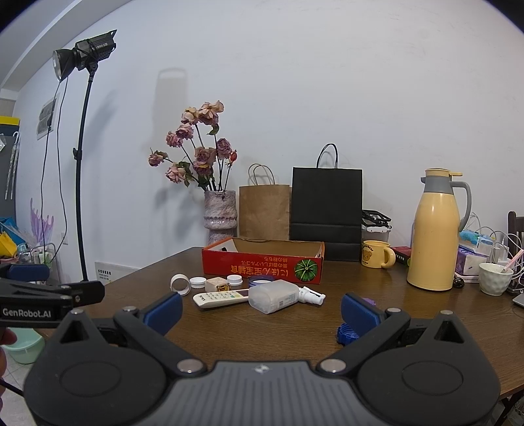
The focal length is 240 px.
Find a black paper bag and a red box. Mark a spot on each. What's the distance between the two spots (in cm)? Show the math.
Black paper bag: pixel (326, 197), depth ≈ 82.3 cm
Red box: pixel (290, 261), depth ≈ 60.5 cm
Gap in the image plane ≈ 25.0 cm
Depth gap = 82.3 − 60.5 = 21.8 cm
Total distance = √(gap in the image plane² + depth gap²) = √(25.0² + 21.8²) = 33.2 cm
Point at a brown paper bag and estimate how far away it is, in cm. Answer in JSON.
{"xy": [262, 204], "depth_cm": 92.5}
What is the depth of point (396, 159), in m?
0.839
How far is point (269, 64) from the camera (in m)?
0.881
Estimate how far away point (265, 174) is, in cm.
96.5
